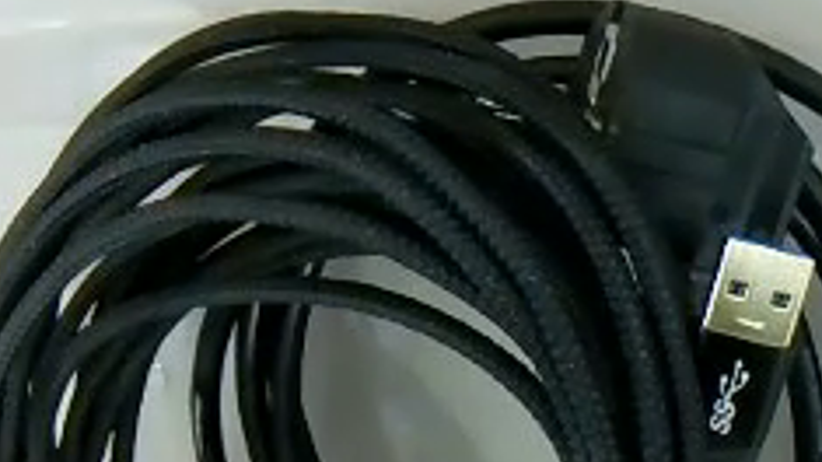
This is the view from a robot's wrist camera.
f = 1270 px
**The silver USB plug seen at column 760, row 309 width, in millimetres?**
It's about 14 mm across.

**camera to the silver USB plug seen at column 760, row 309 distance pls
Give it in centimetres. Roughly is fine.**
18 cm from the camera.

